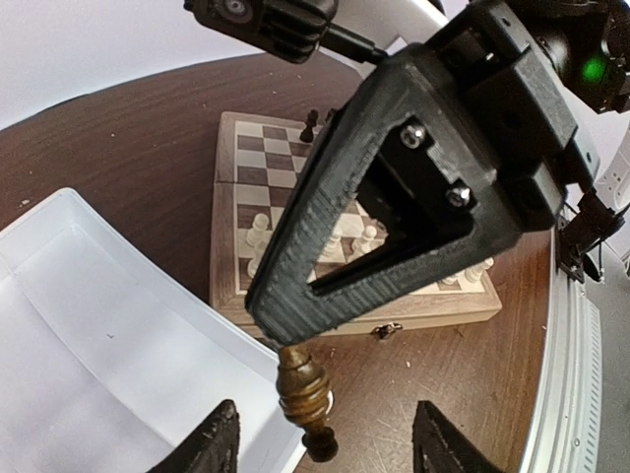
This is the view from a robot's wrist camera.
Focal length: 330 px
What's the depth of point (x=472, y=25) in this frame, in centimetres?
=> ~6.9 centimetres
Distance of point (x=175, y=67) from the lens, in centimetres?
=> ~50.5 centimetres
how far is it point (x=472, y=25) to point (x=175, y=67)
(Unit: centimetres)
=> ~59.9 centimetres
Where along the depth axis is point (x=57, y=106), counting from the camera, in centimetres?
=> ~33.6 centimetres
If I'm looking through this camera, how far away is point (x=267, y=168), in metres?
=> ~0.333 metres
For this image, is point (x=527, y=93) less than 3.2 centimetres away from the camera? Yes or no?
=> no
